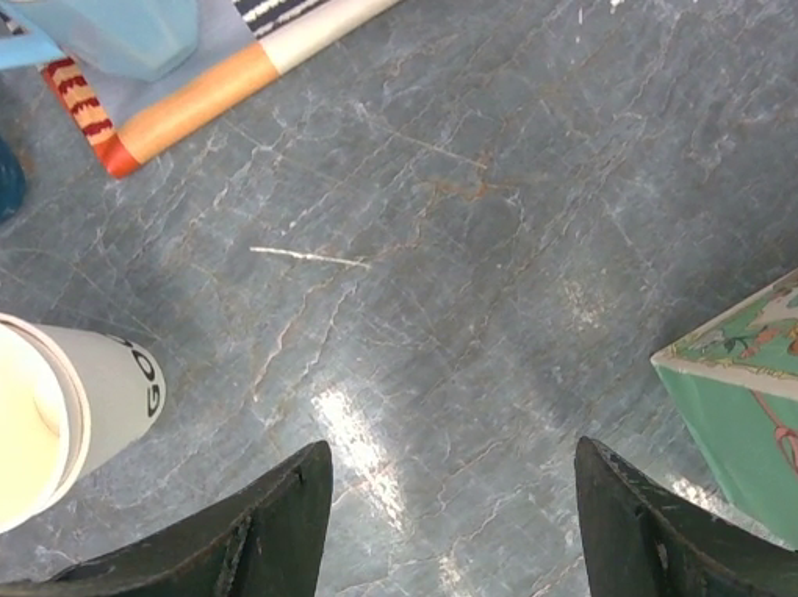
the paper cup at (10, 436) offset left or right of the jaws: 18 centimetres left
forward gap from the jaw tips along the tool axis to the light blue mug: 22 centimetres
L/R of the light blue mug w.r.t. gripper: Left
the paper cup at (10, 436) distance from viewpoint: 24 centimetres
